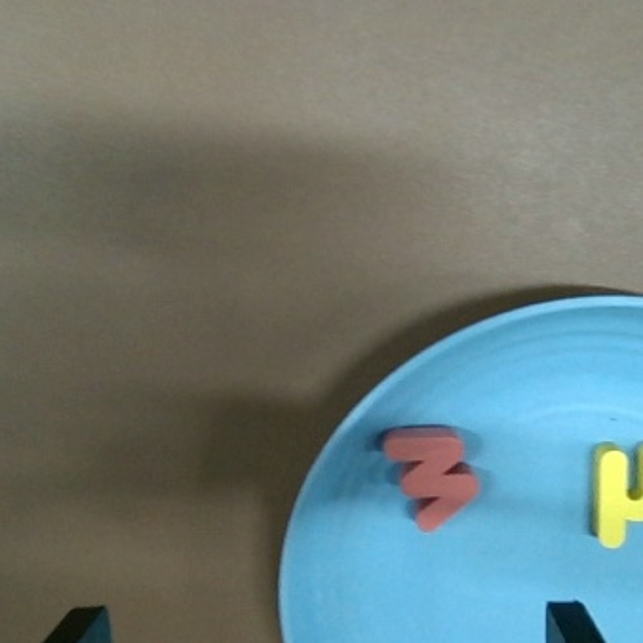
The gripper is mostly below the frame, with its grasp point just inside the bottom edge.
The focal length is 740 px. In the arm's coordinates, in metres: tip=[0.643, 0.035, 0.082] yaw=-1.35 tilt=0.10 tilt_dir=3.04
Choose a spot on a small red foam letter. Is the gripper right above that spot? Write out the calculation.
Small red foam letter: at (436, 476)
Where the gripper would land: (350, 485)
Offset right in the picture ≈ 0.028 m
Offset up in the picture ≈ 0.002 m
Picture right, in the arm's axes = (cos(yaw), sin(yaw)) = (cos(-1.35), sin(-1.35)) = (0.219, -0.976)
Picture up, in the arm's axes = (-sin(yaw), cos(yaw)) = (0.976, 0.219)
Move = offset right × picture right + offset up × picture up = 0.028 × (0.219, -0.976) + 0.002 × (0.976, 0.219) = (0.008, -0.027) m
New position = tip + move = (0.643, 0.035) + (0.008, -0.027) = (0.651, 0.008) m
Distance to move = √(0.008² + (-0.027)²) = 0.028 m
Lined up (within 0.02 m)? 0.028 ≥ 0.02, so no
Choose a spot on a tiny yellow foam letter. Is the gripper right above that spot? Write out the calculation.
Tiny yellow foam letter: at (617, 505)
Where the gripper would land: (350, 485)
Offset right in the picture ≈ 0.085 m
Offset up in the picture ≈ -0.008 m
Picture right, in the arm's axes = (cos(yaw), sin(yaw)) = (cos(-1.35), sin(-1.35)) = (0.219, -0.976)
Picture up, in the arm's axes = (-sin(yaw), cos(yaw)) = (0.976, 0.219)
Move = offset right × picture right + offset up × picture up = 0.085 × (0.219, -0.976) + (-0.008) × (0.976, 0.219) = (0.011, -0.085) m
New position = tip + move = (0.643, 0.035) + (0.011, -0.085) = (0.654, -0.050) m
Distance to move = √(0.011² + (-0.085)²) = 0.086 m
Lined up (within 0.02 m)? 0.086 ≥ 0.02, so no
